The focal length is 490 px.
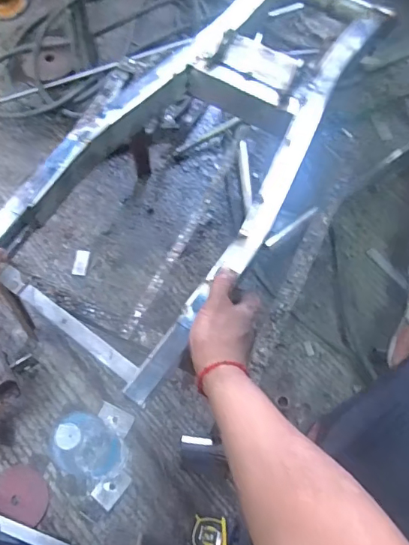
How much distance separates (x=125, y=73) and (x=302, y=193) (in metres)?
0.42

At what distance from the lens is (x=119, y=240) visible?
36.71 inches

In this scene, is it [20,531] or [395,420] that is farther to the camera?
[20,531]

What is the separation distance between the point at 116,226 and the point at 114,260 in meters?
0.07

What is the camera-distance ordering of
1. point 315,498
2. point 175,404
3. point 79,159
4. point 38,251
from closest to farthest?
1. point 315,498
2. point 79,159
3. point 175,404
4. point 38,251

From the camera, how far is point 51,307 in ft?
1.84

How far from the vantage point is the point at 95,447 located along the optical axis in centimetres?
73.8

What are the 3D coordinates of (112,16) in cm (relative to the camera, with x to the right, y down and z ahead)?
(-21.0, -57.0, 110.5)

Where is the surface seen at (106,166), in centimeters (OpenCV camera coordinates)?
(-20.0, -21.4, 97.8)

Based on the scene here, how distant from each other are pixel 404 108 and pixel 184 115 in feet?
1.48

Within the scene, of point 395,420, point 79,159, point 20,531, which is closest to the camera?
point 395,420

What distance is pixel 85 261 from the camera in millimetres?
908

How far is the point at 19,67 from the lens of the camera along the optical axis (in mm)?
1066

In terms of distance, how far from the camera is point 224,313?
0.49 m

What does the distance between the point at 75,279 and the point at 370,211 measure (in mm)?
574

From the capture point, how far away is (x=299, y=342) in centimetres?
87.1

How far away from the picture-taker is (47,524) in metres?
0.73

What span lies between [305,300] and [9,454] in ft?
1.90

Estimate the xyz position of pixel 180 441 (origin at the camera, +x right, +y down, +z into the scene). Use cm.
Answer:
(-4.0, 27.7, 77.7)

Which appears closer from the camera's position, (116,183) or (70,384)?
(70,384)

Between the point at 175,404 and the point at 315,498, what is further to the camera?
the point at 175,404

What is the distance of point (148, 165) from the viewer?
965mm

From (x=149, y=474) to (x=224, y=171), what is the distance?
59.2 centimetres
